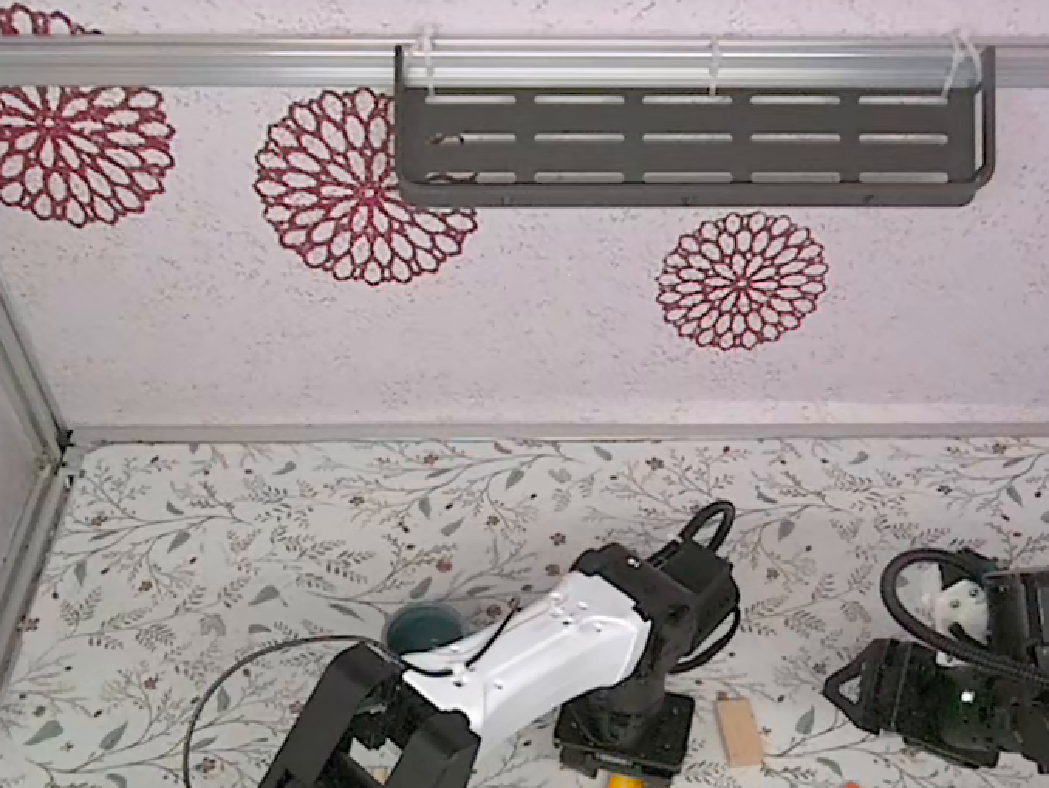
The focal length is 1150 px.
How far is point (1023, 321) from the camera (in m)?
1.178
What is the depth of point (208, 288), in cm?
114.3
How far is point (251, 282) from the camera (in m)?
1.132
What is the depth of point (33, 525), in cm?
122.2
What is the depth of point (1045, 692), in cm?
67.4
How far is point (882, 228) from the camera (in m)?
1.102
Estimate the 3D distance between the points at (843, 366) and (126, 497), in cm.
76.5
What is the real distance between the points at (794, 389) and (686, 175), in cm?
37.0
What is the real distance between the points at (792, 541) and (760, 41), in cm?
46.5
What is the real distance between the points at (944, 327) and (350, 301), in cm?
60.6
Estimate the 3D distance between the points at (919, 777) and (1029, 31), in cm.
62.8
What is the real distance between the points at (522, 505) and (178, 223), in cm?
42.5
